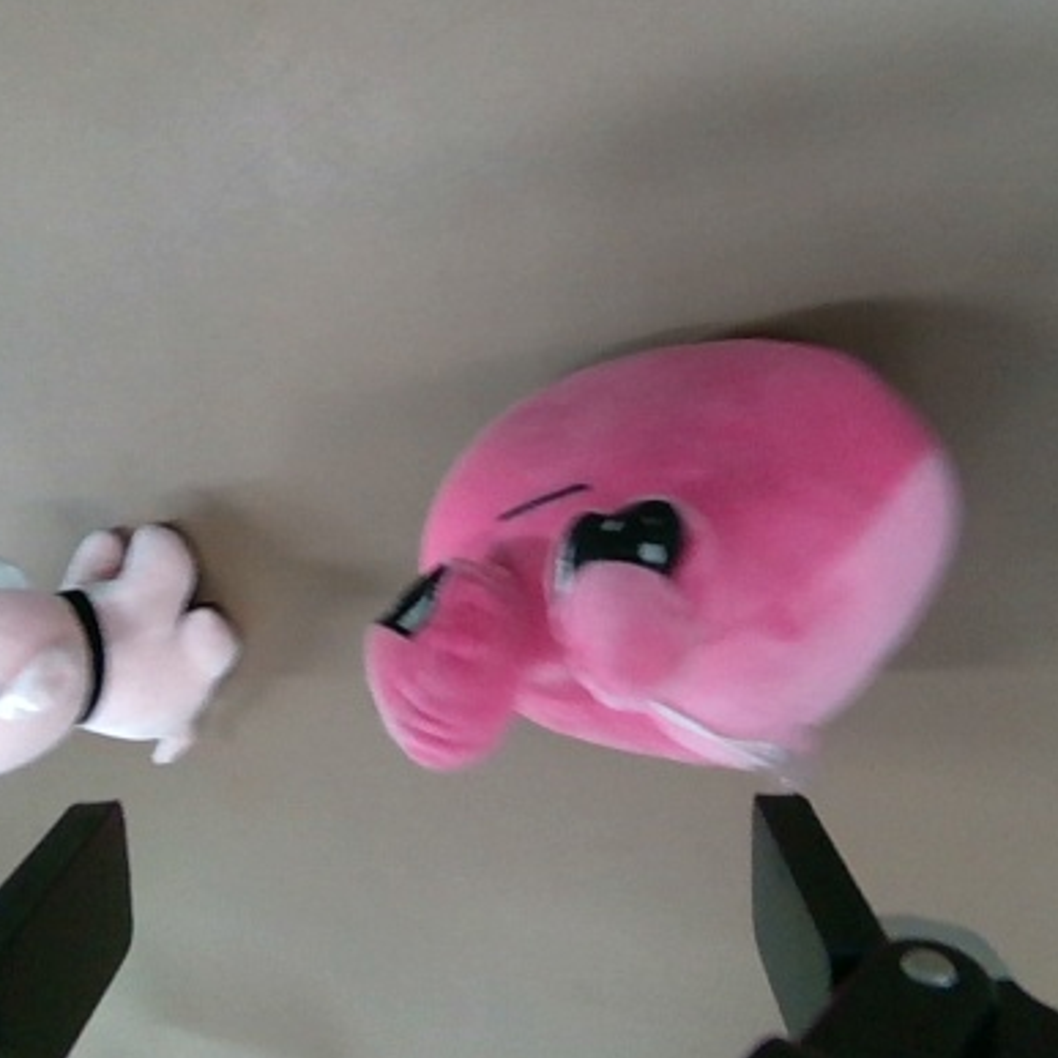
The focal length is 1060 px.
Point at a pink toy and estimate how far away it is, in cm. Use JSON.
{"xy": [684, 550], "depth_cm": 26.4}
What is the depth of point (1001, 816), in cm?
43.7
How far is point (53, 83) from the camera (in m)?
0.532
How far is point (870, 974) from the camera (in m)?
0.105
